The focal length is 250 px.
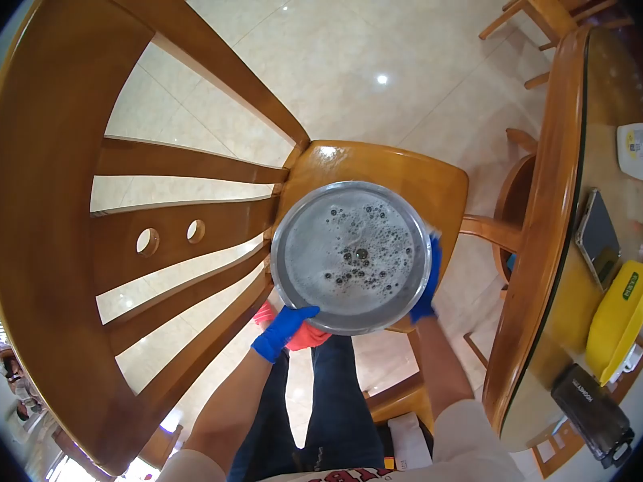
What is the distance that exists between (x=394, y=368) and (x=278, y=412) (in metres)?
0.761

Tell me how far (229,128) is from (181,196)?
1.225ft

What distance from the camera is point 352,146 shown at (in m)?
0.480

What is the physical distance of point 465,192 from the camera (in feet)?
1.545

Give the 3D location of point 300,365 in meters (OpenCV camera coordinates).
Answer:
(-0.106, 0.641, 1.159)

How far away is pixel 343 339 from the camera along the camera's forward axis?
69.9 centimetres

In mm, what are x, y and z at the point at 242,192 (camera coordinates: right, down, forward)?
(-308, -188, 916)

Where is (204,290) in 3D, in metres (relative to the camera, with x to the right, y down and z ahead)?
(-0.159, 0.068, 0.304)

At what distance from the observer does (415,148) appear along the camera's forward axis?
85.7 cm

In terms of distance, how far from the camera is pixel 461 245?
103.4 centimetres

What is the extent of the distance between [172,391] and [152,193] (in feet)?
3.265

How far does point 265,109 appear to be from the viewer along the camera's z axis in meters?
0.265

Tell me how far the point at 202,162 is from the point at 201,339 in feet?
0.823

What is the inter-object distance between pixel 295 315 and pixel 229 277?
0.152 metres

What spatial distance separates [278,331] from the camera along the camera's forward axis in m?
0.419

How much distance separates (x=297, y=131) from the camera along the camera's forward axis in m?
0.382

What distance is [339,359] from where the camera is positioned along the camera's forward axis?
60.5 cm

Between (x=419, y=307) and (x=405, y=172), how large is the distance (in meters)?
0.292
